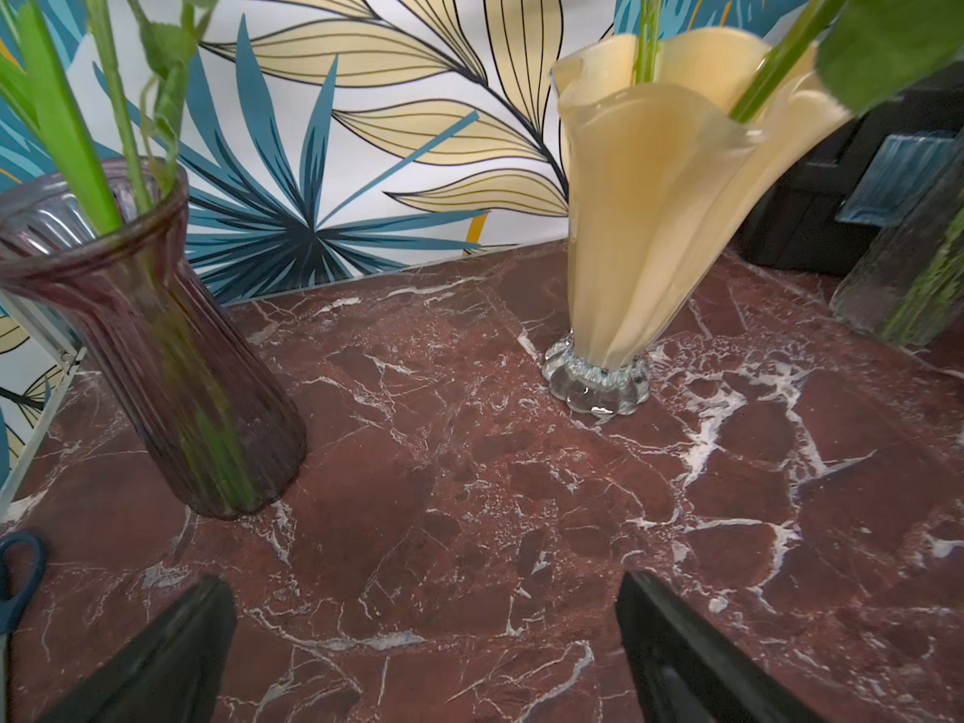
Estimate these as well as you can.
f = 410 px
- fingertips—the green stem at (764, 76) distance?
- I'd put it at 23.3 cm.
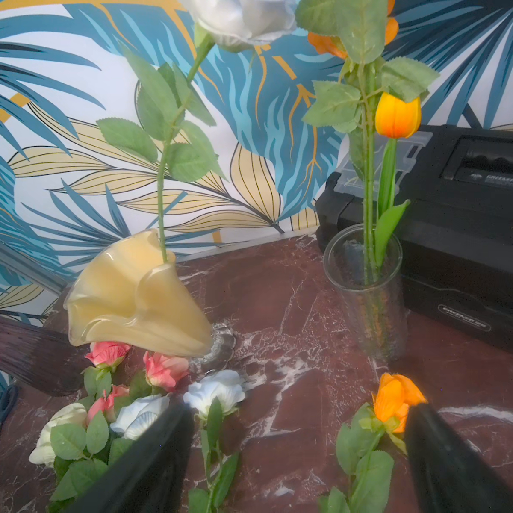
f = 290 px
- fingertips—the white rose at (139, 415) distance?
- I'd put it at 43.5 cm.
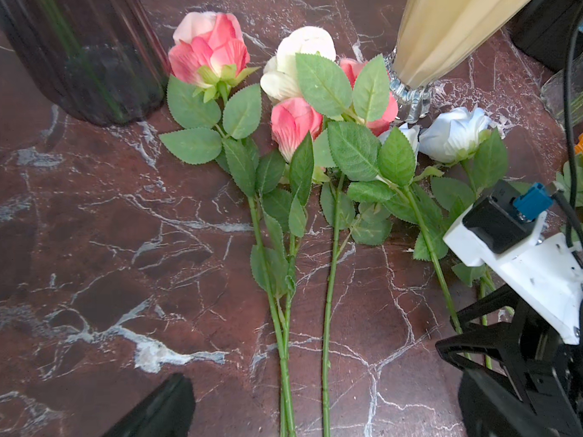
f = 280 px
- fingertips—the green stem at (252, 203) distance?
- I'd put it at 19.8 cm.
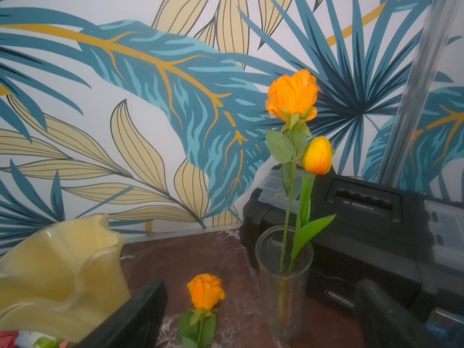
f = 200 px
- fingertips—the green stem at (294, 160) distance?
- I'd put it at 19.5 cm.
